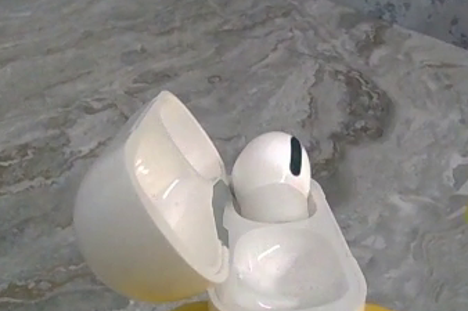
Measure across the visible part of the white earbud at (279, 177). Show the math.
Real size ≈ 1.4 cm
Edge pixels: (231, 177), (310, 177)
Size in pixels = 310 − 231 = 79 px
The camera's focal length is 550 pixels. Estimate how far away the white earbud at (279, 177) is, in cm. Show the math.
Distance = focal length × real size / size in pixels = 550 × 1.4 / 79 = 9.7 cm
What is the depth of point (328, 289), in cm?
7.1
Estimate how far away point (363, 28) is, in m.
0.603
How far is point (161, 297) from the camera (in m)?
0.068
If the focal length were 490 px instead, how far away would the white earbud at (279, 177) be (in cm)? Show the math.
Distance = focal length × real size / size in pixels = 490 × 1.4 / 79 = 8.7 cm
